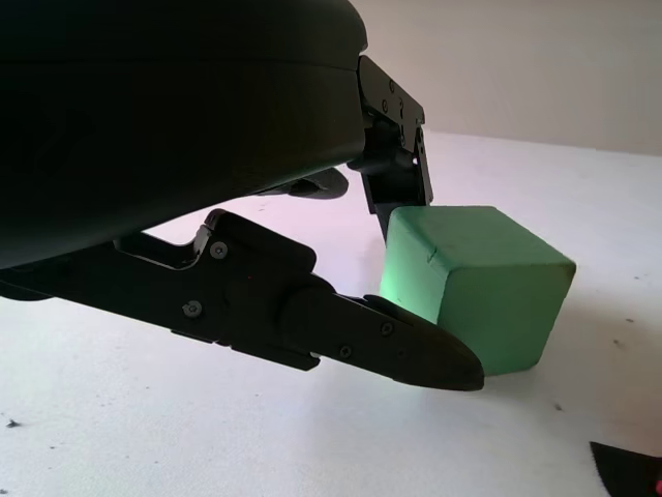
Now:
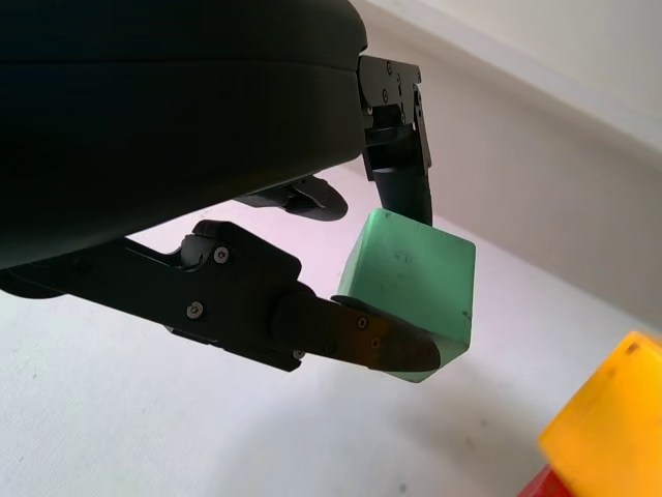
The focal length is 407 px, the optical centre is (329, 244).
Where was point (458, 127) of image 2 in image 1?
[505, 27]
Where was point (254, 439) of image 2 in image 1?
[387, 403]
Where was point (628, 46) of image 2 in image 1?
out of view
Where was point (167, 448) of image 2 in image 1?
[301, 432]
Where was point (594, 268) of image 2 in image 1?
out of view
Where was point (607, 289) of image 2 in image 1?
out of view
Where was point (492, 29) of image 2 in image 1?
out of view
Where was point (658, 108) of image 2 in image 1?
out of view
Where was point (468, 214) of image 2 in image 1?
[546, 117]
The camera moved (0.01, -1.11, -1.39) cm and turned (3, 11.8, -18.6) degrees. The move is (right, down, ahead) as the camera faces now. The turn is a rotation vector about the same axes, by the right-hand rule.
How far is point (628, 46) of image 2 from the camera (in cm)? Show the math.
Match in image 1: out of view, so can't triangulate
Depth ≈ 49.1 cm
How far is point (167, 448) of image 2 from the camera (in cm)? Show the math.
Match in image 1: (301, 432)
Lens distortion: small
Without the rotation = (301, 432) rotated by (-3, -11.8, 18.6) degrees = (146, 434)
Shift in x = 146 − 167 = -21 px
Pixels from centre = 146 − 329 = -183 px
Depth = (focal length × move right − pixels from centre × move ahead) ÷ shift = (407 × 0.01 − (-183) × (-1.39)) ÷ (-21) = (4.07 − 254.37) ÷ (-21) = -250.3 ÷ (-21) = 11.9 cm
